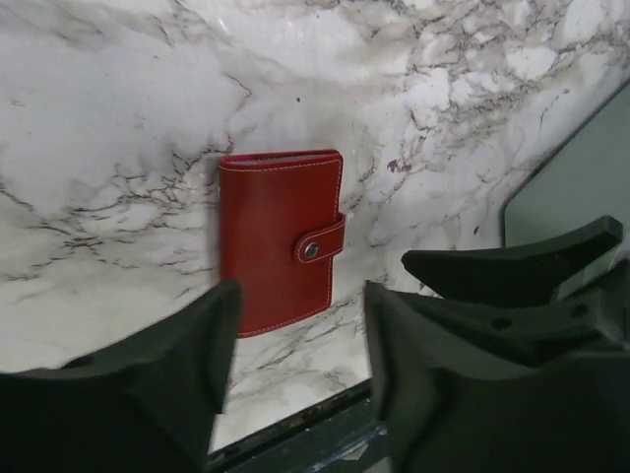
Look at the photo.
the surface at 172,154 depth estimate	179 millimeters
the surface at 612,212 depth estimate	314 millimeters
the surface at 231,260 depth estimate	206 millimeters
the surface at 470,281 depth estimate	246 millimeters
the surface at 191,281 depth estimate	213 millimeters
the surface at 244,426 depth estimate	292 millimeters
